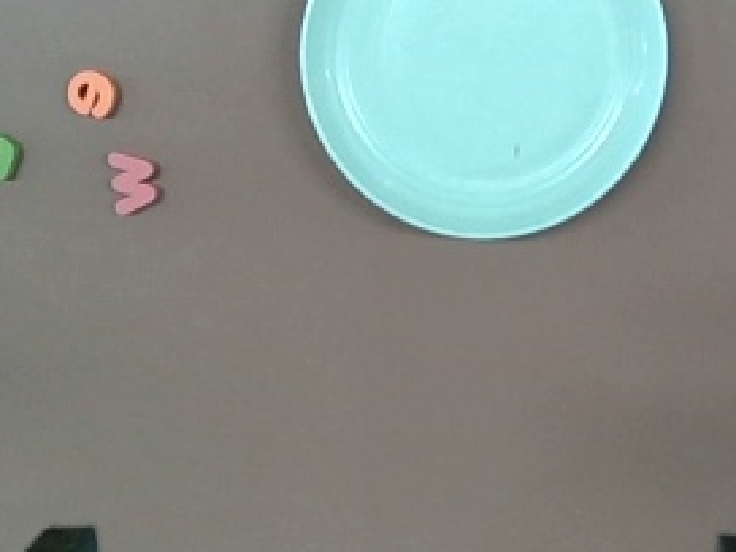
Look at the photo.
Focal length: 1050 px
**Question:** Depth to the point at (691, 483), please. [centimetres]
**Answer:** 62.3 centimetres

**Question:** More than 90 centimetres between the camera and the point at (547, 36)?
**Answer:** No

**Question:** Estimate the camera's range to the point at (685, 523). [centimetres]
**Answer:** 62.9 centimetres

